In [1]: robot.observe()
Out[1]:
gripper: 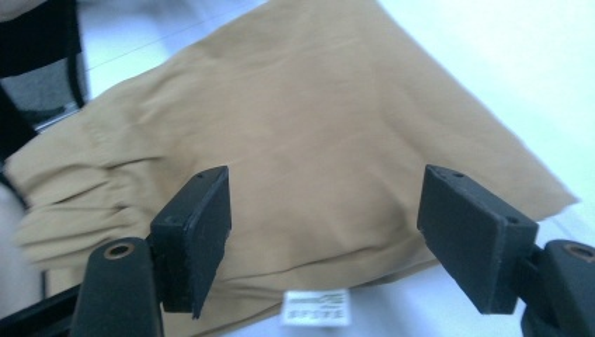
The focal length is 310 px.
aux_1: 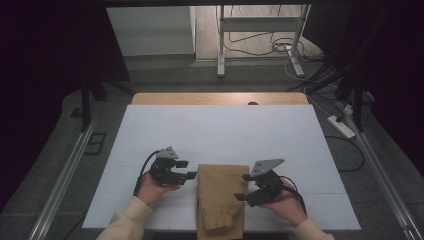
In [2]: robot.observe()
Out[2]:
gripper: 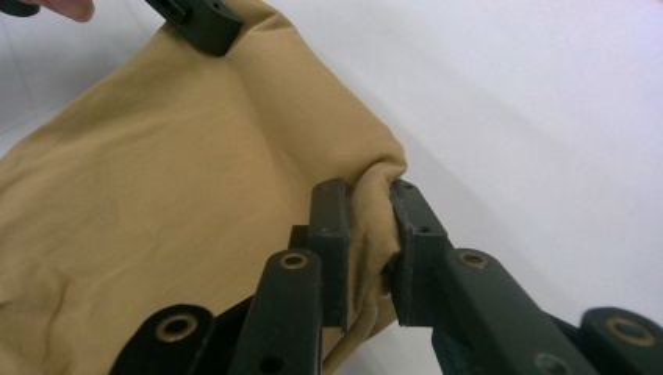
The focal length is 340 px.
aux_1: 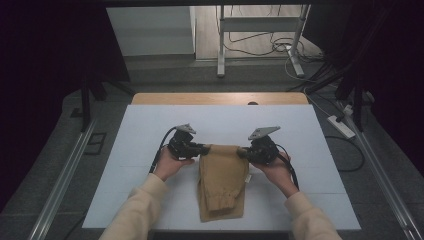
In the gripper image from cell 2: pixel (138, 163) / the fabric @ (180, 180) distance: 0.027 meters
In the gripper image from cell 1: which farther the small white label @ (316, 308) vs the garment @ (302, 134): The garment
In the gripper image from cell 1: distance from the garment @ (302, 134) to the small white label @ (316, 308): 0.093 meters
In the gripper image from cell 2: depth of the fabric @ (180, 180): 0.146 meters
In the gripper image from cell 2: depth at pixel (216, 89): 0.160 meters
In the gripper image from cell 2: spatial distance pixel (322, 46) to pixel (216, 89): 0.112 meters
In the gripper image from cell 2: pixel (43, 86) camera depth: 0.245 meters
